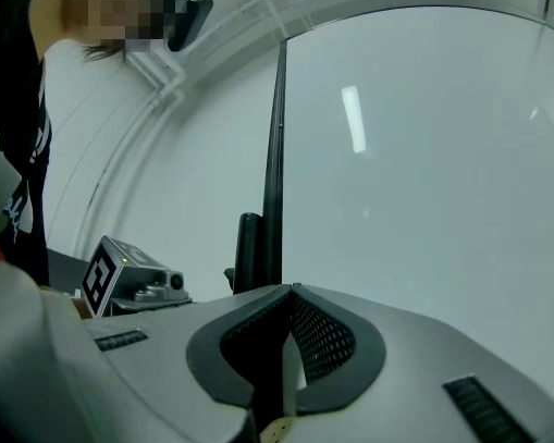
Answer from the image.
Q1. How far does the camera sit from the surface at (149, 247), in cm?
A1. 96.5 centimeters.

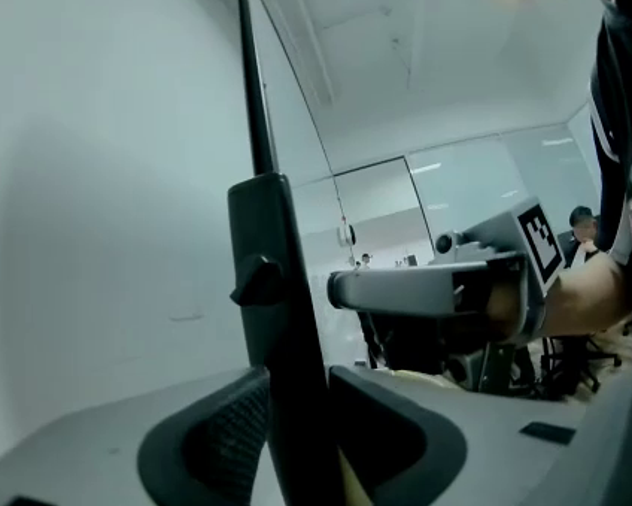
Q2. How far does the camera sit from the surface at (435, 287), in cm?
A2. 12.7 centimeters.

